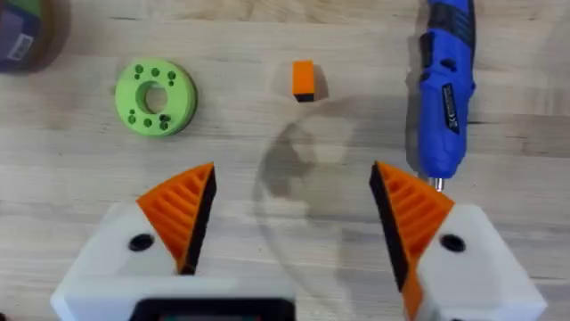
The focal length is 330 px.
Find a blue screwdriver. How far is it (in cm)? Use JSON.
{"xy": [448, 39], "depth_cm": 32.5}
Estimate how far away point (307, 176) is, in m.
0.383
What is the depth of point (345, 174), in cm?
38.0
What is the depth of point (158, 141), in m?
0.394
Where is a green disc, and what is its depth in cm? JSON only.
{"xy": [149, 71], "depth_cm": 36.6}
